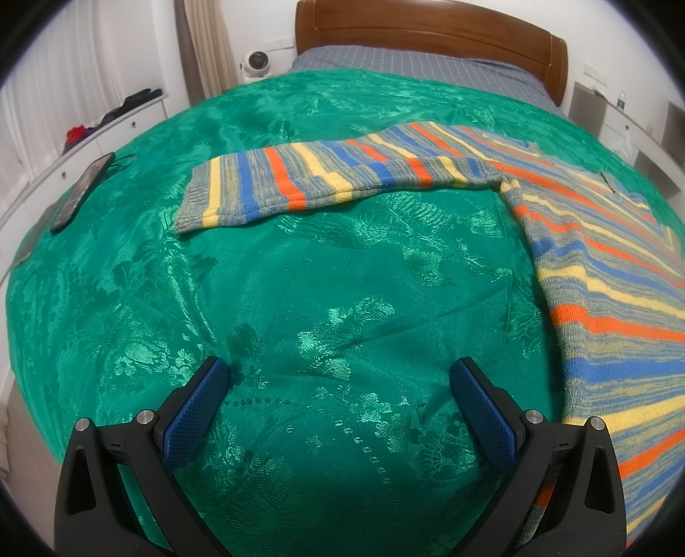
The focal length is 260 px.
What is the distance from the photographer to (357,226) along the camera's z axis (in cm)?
13.9

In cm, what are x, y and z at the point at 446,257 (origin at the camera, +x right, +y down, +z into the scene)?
(5.3, -1.4, 12.4)

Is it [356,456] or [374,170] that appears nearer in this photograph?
[356,456]

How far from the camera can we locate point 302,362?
95 mm

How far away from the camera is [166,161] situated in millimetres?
232

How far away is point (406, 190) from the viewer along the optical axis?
0.161 metres

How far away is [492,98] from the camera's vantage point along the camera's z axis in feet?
1.820

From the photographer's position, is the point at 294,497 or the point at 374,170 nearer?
the point at 294,497

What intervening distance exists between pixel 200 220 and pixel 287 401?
0.397ft

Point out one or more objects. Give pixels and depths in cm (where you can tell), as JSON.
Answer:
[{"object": "phone", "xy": [81, 190]}, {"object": "wooden headboard", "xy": [433, 25]}, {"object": "small fan", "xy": [255, 64]}, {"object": "green bedspread", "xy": [321, 279], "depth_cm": 11.7}, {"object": "striped knit sweater", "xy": [600, 266]}]

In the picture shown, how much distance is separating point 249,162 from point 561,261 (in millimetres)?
235

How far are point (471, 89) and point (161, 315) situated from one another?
1024mm

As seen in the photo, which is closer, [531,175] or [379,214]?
[379,214]

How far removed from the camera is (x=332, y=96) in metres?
0.367

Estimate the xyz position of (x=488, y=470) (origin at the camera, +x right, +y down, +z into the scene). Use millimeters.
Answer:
(54, 67, 66)

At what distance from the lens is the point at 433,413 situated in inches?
3.24

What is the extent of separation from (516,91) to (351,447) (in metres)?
1.501

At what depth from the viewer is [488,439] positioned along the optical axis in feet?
0.210
